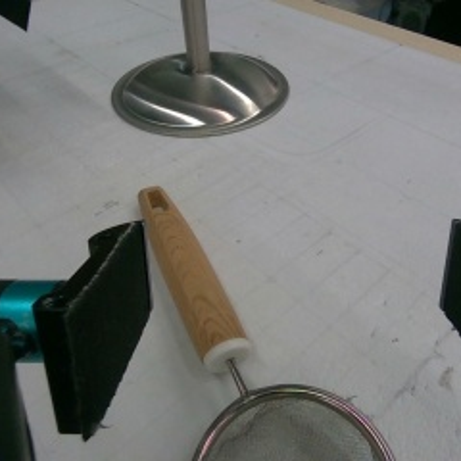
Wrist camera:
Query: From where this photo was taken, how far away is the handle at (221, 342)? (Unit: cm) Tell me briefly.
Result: Maybe 16.3 centimetres.
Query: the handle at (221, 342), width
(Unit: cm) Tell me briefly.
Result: The handle at (221, 342): about 2.0 centimetres.
